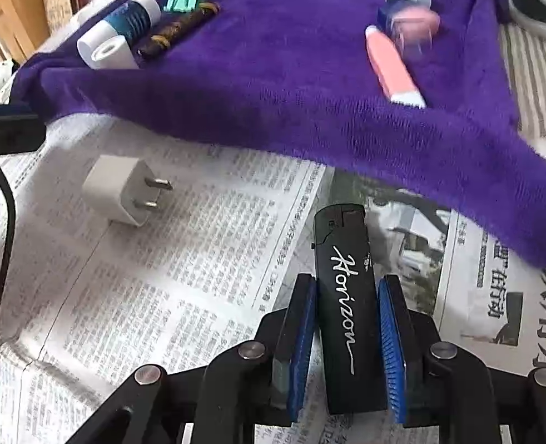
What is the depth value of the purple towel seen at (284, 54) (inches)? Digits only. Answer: 8.0
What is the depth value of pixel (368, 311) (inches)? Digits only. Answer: 4.3
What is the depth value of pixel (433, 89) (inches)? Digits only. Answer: 6.5
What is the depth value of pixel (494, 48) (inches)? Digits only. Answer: 5.2
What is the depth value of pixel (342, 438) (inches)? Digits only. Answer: 3.8
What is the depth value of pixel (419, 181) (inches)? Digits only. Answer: 5.2
